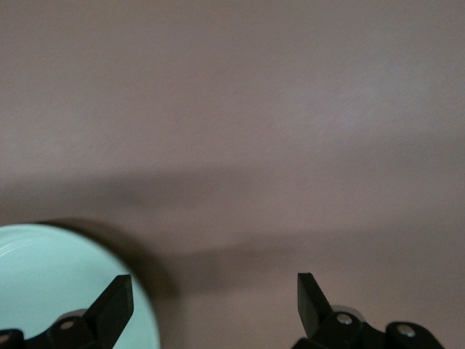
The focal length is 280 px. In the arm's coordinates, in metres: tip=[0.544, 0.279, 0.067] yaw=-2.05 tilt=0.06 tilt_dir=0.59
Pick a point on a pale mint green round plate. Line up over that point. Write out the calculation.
Pale mint green round plate: at (55, 270)
Going straight down, the gripper lands at: (225, 237)
Error right in the image ≈ -0.146 m
Error up in the image ≈ -0.027 m
Image right, in the arm's axes = (cos(yaw), sin(yaw)) = (cos(-2.05), sin(-2.05)) = (-0.461, -0.887)
Image up, in the arm's axes = (-sin(yaw), cos(yaw)) = (0.887, -0.461)
Move = error right × image right + error up × image up = -0.146 × (-0.461, -0.887) + (-0.027) × (0.887, -0.461) = (0.043, 0.142) m
Goal = tip + move = (0.544, 0.279) + (0.043, 0.142) = (0.587, 0.421) m
Length of the move = √(0.043² + 0.142²) = 0.148 m
Lined up before moving (within 0.02 m)? 0.148 ≥ 0.02, so no
